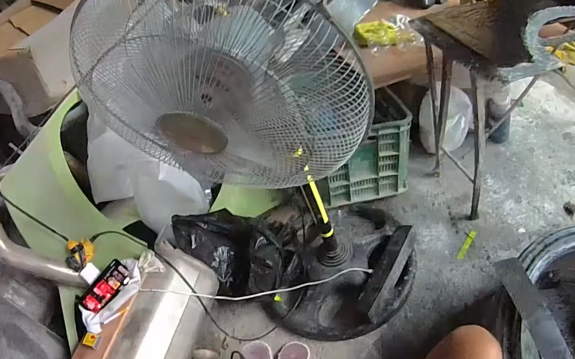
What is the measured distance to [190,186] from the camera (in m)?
1.07

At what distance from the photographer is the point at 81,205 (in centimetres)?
86.9

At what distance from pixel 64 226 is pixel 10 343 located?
447mm

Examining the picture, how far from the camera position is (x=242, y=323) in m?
1.01

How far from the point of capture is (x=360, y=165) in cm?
113.2

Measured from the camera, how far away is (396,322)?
861mm

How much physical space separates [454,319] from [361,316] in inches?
10.68

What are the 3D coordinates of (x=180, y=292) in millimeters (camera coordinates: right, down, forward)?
(-279, 296, 839)

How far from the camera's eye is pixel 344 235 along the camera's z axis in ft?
3.47

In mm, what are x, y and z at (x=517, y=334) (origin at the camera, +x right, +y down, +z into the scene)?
(485, 280, 530)

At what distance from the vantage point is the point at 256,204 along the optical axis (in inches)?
49.63

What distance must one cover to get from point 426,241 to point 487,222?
0.768 ft

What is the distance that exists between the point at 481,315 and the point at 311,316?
0.49 meters

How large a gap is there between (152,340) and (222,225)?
40.4 centimetres

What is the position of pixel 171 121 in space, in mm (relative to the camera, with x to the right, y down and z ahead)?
(-167, -89, 481)

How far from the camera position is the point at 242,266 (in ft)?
3.35

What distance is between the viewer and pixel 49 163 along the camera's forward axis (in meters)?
0.84
